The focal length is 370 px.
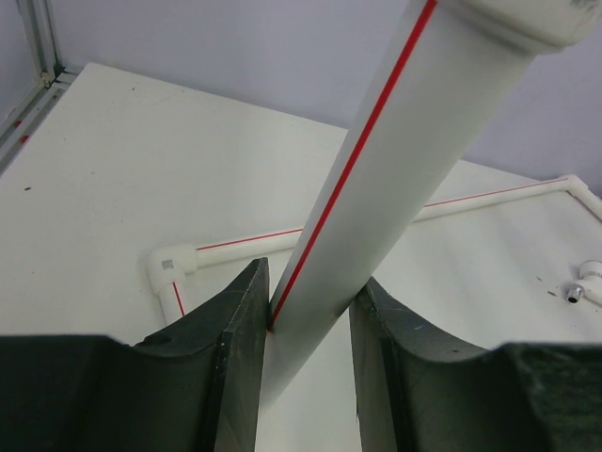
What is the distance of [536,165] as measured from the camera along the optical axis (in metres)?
0.806

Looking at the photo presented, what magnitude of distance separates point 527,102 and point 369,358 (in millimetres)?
768

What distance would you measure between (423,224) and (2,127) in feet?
2.029

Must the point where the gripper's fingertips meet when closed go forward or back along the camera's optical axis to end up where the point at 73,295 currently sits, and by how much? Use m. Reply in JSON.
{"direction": "forward", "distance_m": 0.201}

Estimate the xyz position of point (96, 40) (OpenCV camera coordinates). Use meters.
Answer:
(-0.328, -0.291, 0.569)

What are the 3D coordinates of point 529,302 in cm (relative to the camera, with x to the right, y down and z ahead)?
(33.5, 11.4, 54.6)

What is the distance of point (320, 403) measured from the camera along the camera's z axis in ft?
1.178

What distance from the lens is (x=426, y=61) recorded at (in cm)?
6.2

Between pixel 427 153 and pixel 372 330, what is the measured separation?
0.043m

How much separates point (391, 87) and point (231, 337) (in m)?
0.060

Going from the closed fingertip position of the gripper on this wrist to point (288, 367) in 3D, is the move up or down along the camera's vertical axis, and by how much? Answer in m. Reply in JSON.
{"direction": "down", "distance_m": 0.037}

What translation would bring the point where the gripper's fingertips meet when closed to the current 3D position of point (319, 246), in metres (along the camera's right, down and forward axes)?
(0.003, -0.014, -0.050)

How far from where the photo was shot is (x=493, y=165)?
0.802 metres

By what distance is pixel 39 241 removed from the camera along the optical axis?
1.228 feet

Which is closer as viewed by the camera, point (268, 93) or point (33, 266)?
point (33, 266)

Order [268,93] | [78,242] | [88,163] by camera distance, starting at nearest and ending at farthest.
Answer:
1. [78,242]
2. [88,163]
3. [268,93]

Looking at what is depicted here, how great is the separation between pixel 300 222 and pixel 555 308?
1.359ft

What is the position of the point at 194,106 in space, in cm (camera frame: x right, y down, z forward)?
(-18.2, -19.5, 59.6)

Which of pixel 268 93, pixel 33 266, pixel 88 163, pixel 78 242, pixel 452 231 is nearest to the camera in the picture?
pixel 33 266

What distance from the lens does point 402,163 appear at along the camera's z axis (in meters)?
0.075

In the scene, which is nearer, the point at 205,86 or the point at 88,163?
the point at 88,163

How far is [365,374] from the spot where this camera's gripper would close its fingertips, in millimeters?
56

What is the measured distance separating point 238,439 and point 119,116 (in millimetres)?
552

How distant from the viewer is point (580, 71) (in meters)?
0.646

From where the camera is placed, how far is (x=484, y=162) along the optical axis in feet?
2.602

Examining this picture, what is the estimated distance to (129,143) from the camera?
1.644 ft
